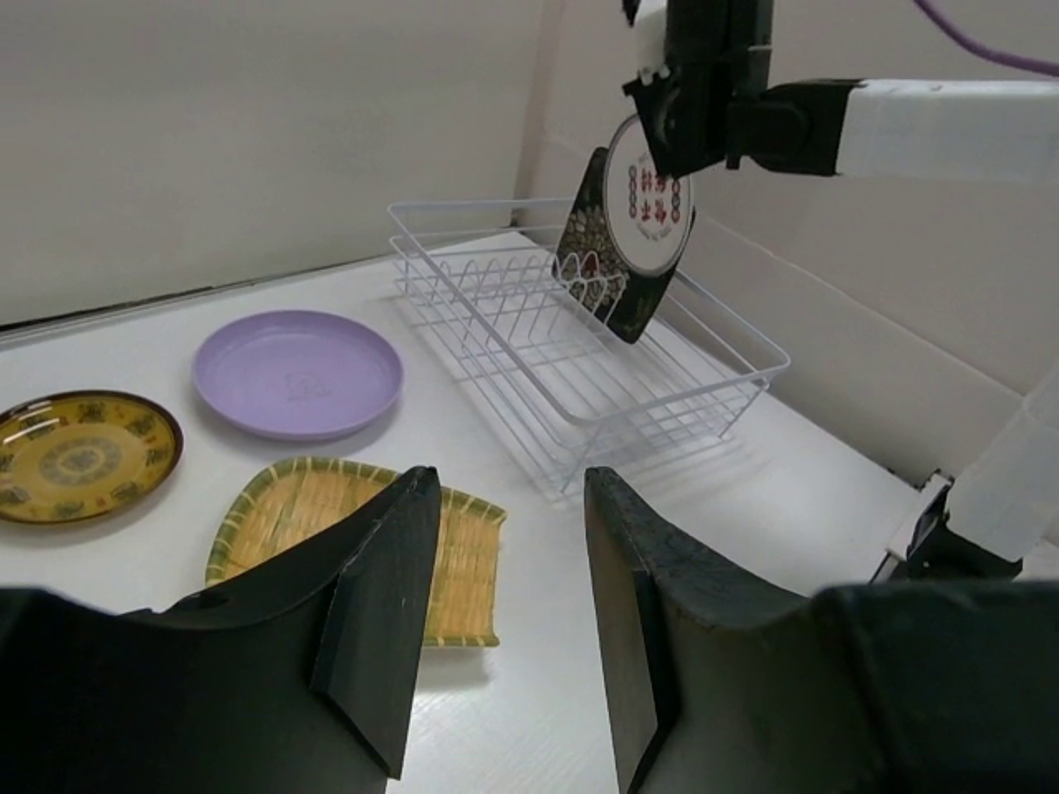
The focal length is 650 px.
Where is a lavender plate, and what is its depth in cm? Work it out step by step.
Pixel: (292, 376)
Edge pixels: (194, 376), (402, 376)
Size in the image = 402 - 194 = 208 px
Real size ≈ 19.4 cm
Distance from the camera = focal length × real size / size in the image = 650 × 19.4 / 208 = 60.6 cm
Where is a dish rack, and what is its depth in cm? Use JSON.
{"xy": [583, 397], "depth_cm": 74.9}
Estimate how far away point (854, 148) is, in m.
0.407
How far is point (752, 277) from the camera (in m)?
0.874
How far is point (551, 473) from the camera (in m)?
0.638
